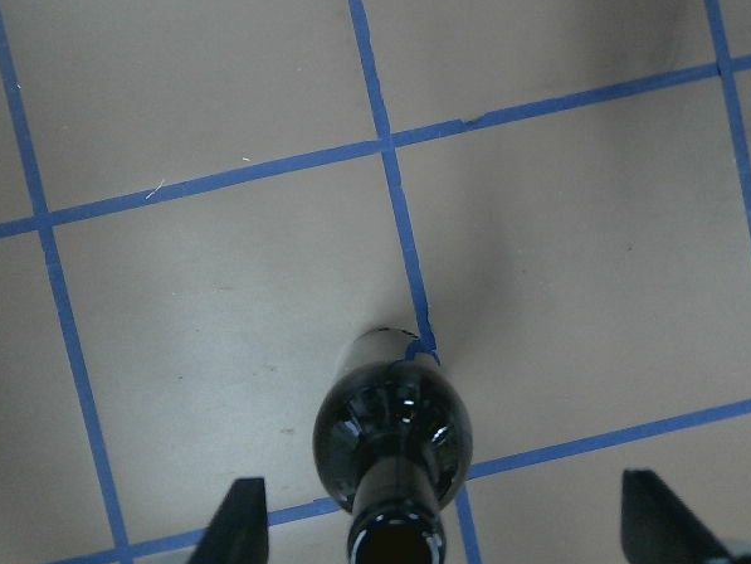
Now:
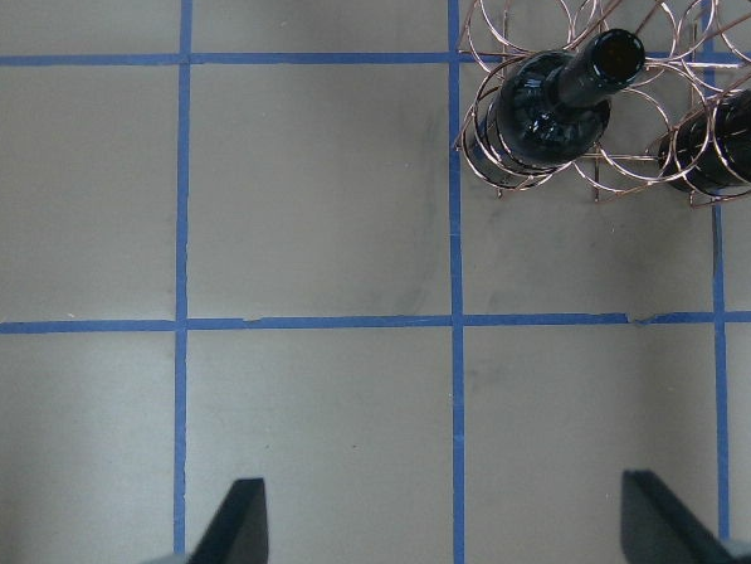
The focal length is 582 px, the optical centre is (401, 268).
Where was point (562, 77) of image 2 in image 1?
out of view
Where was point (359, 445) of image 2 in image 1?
[634, 245]
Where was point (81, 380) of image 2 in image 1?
[277, 237]
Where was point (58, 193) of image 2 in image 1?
[191, 6]
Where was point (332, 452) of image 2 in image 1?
[603, 261]
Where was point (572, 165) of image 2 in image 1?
out of view
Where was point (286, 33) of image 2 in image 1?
out of view
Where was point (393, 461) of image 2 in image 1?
[678, 256]
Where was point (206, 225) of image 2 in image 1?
[389, 10]
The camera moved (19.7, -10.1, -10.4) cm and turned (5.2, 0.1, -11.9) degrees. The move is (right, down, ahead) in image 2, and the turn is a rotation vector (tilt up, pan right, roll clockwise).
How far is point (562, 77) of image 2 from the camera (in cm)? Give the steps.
In image 1: out of view, so can't triangulate
Depth ≈ 31.5 cm
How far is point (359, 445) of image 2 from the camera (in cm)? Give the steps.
In image 1: (634, 245)
Lens distortion: small
With the camera's turn undone = (634, 245) rotated by (-5.2, -0.1, 11.9) degrees = (628, 346)
Parallax in x = 628 - 359 = 269 px
Pixels from centre = 628 - 401 = 227 px
Depth = (focal length * move right - pixels from centre * move ahead) / parallax = (582 * 19.7 - 227 * (-10.4)) / 269 = (11465.4 - (-2360.8)) / 269 = 13826.2 / 269 = 51.4 cm
